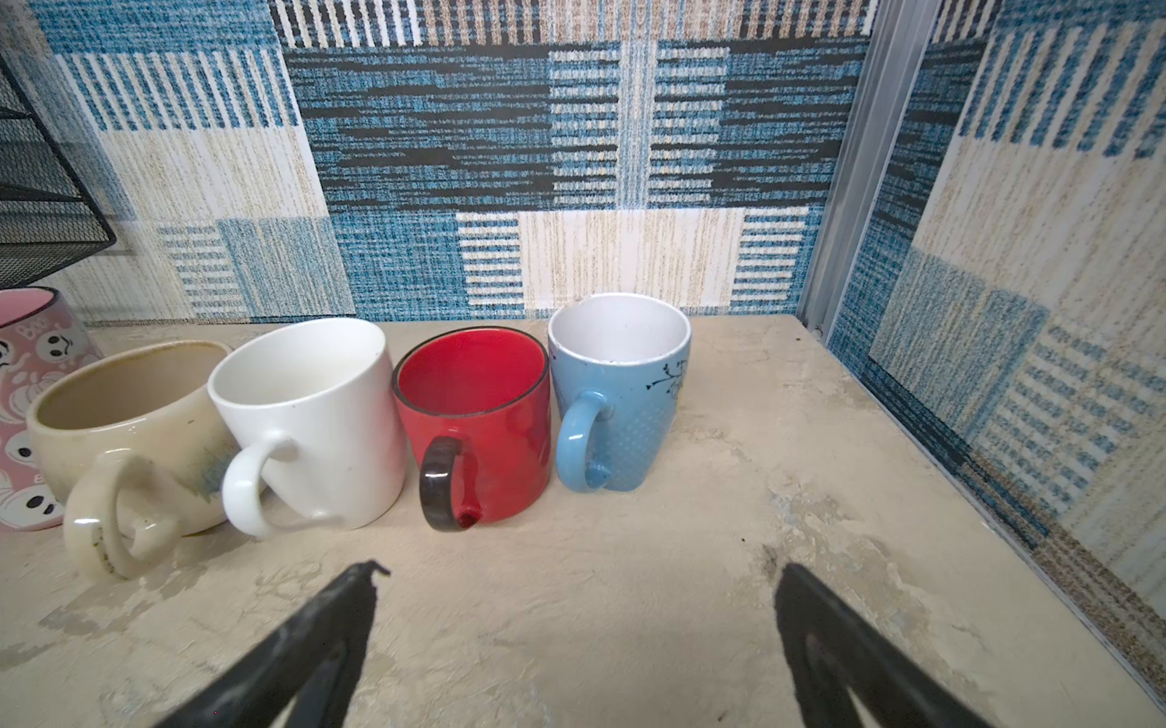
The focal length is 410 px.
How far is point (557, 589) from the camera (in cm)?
21.9
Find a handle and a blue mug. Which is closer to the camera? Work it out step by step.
Handle: pixel (95, 544), depth ~ 17.1 cm
Blue mug: pixel (621, 337), depth ~ 27.3 cm
Compare the depths: 17.1 < 27.3
Answer: handle
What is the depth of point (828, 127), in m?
0.418
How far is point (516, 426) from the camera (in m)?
0.215
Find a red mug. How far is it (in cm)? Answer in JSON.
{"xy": [471, 380], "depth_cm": 28.3}
